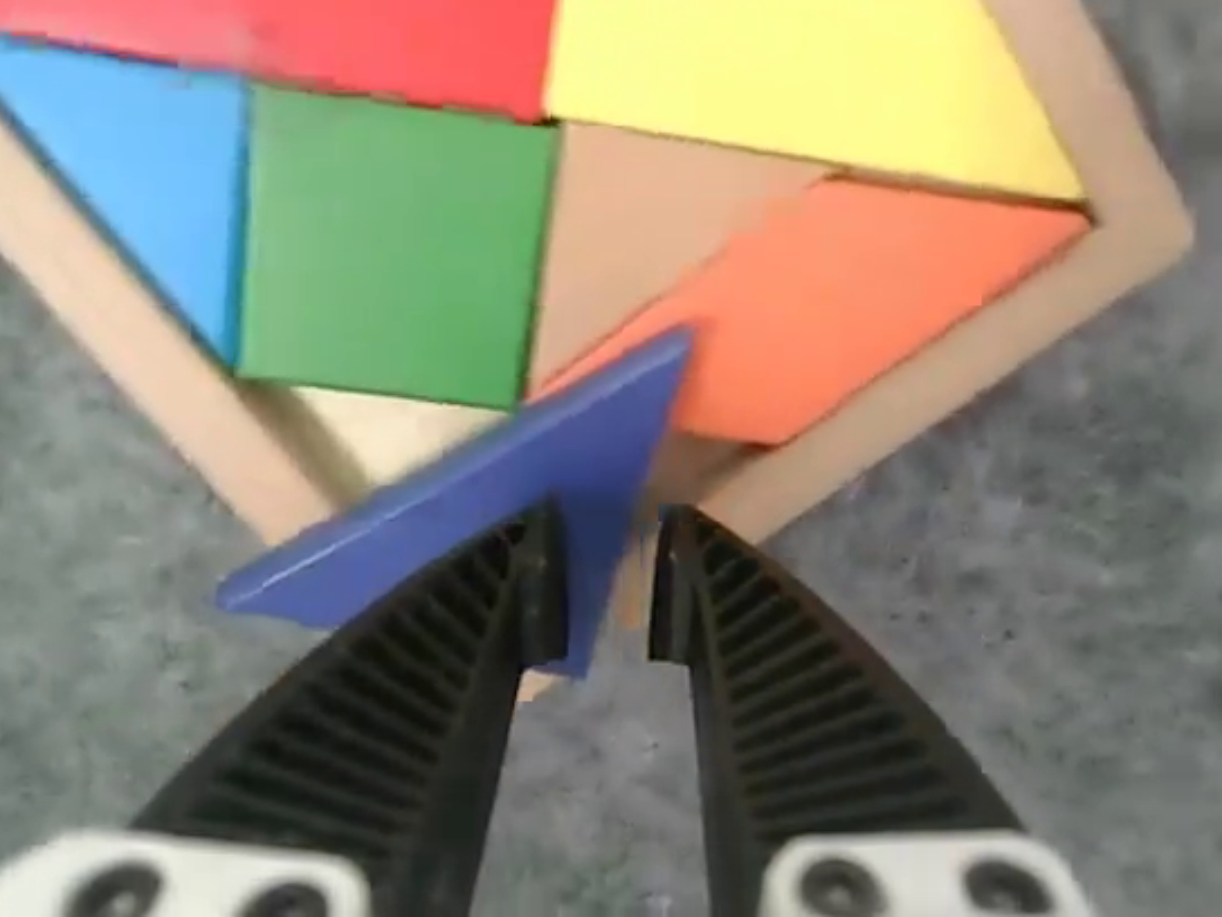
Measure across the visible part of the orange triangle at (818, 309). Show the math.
Real size: about 2.6 cm
Edge pixels: (758, 225), (870, 382)
Size in the image = sqrt((870 - 758)^2 + (382 - 225)^2) = 193 px
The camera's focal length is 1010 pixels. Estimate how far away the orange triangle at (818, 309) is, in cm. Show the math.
Depth = focal length * real size / size in the image = 1010 * 2.6 / 193 = 13.6 cm
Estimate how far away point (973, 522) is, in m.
0.15
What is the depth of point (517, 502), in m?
0.13
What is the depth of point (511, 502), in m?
0.13
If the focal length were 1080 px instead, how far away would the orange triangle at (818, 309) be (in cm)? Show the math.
Depth = focal length * real size / size in the image = 1080 * 2.6 / 193 = 14.5 cm
